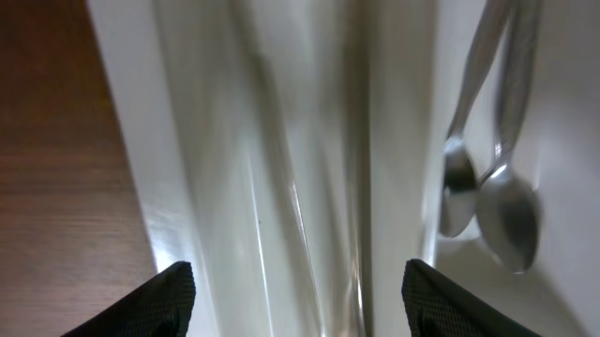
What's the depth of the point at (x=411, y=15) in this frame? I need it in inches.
5
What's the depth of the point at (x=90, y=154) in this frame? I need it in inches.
6
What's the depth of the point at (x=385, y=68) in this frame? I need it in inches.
5
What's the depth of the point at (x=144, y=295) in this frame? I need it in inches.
3
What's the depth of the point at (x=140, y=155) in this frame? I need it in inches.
6
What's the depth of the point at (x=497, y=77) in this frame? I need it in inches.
5
